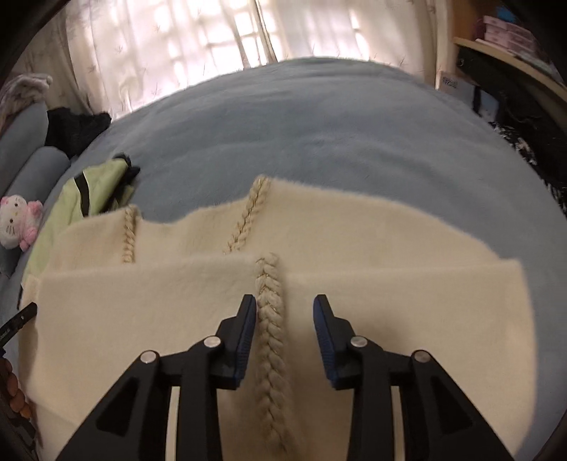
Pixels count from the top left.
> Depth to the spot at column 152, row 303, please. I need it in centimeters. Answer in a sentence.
The camera is 13.3 cm from the spot at column 152, row 303.
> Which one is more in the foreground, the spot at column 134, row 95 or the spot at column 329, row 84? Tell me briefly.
Should be the spot at column 329, row 84.
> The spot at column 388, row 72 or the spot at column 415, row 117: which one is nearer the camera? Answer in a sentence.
Pretty sure it's the spot at column 415, row 117.
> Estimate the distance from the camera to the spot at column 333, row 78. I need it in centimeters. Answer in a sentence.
The depth is 44.3 cm.
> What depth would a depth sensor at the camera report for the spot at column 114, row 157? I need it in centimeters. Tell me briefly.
Somewhere near 26.2 cm.
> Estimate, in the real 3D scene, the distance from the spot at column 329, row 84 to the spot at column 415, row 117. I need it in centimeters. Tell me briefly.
Roughly 23.0 cm in a straight line.
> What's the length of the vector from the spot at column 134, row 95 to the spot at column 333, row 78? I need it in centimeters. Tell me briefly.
Somewhere around 101.5 cm.
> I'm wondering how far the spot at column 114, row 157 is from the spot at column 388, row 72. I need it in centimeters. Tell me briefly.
About 79.6 cm, straight-line.
